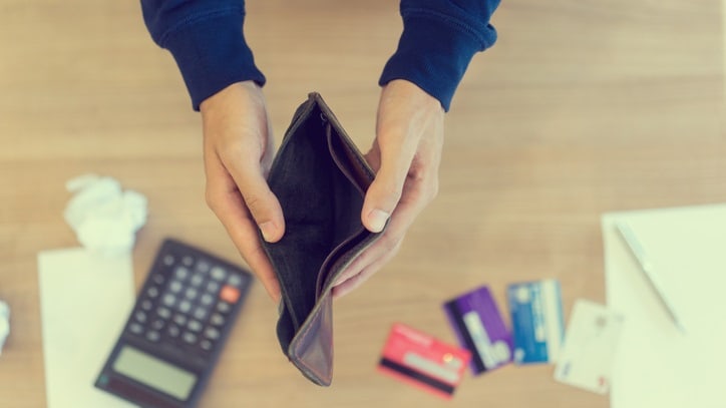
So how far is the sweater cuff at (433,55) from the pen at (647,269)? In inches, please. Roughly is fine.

Roughly 13 inches.

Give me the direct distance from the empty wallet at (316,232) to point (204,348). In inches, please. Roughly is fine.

Roughly 8 inches.

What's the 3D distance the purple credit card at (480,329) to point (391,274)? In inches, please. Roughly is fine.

Roughly 4 inches.

